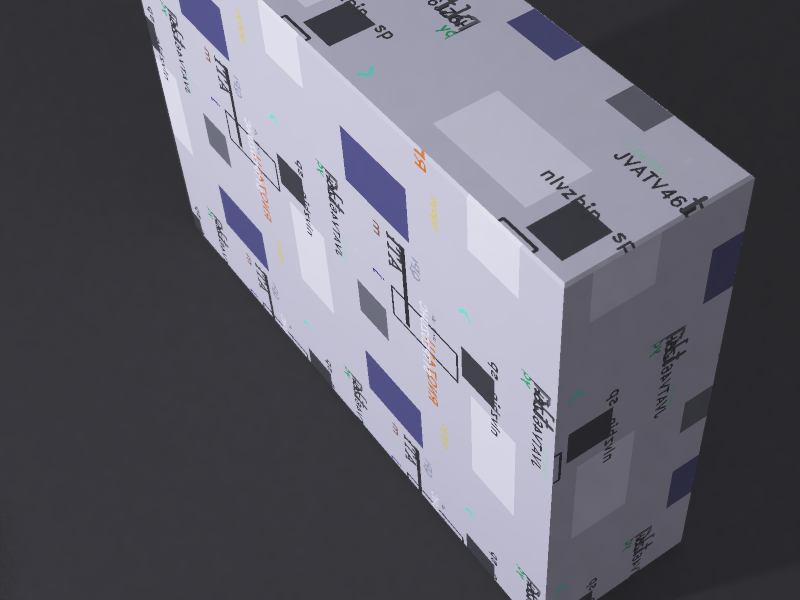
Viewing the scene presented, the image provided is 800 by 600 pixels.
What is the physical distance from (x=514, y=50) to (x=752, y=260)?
7.79 inches

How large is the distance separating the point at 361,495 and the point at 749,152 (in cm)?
21.7

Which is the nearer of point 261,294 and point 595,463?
point 595,463

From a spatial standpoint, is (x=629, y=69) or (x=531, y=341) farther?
(x=629, y=69)

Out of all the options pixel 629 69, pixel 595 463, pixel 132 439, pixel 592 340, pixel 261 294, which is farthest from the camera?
pixel 629 69

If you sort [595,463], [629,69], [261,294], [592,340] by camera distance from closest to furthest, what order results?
[592,340] → [595,463] → [261,294] → [629,69]

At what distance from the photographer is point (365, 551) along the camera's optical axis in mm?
426

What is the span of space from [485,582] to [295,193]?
0.13 metres

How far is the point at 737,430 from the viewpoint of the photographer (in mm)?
449

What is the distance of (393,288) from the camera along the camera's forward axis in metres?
0.37

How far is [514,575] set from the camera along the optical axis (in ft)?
1.31

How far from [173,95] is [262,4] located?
11.8cm

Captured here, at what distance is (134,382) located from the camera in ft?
1.56

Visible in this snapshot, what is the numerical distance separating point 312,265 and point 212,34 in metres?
0.08

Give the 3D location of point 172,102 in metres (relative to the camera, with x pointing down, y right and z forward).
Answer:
(-0.069, -0.079, 0.470)

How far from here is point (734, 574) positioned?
1.359 ft

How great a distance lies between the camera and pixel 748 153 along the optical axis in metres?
0.54

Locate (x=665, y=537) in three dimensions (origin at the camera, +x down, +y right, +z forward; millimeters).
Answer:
(73, 81, 412)

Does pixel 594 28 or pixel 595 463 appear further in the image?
pixel 594 28

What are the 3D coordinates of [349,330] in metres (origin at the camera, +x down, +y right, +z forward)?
(0.010, -0.016, 0.422)

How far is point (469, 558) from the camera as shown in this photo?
42.3 cm

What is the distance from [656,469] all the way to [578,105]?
0.366 ft

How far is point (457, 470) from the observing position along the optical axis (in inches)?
15.65
